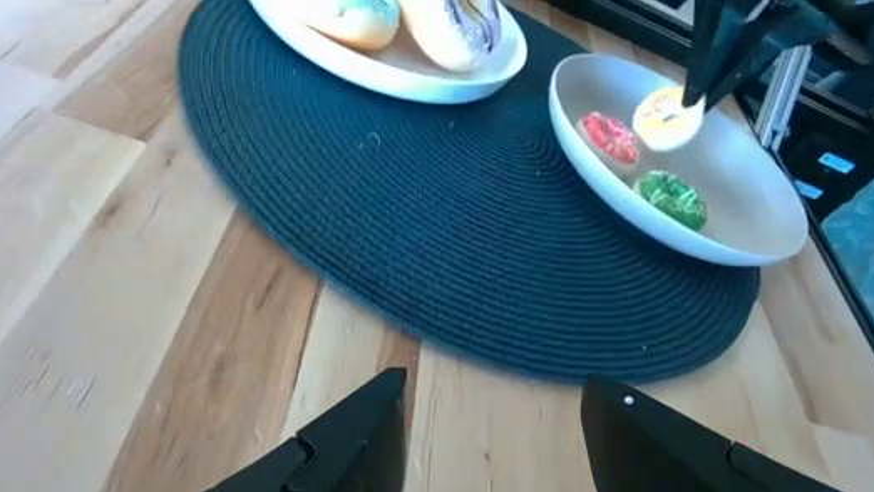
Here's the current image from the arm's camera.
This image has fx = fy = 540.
To come at the green donut at (663, 189) from its side facing the gripper, should you approach it from its left or right, in the camera's view? -> left
If objects are stored in an array ordered by image column, with index 0 at the left, which gets the last index: the frosted donut at (471, 37) or the green donut at (663, 189)? -> the green donut
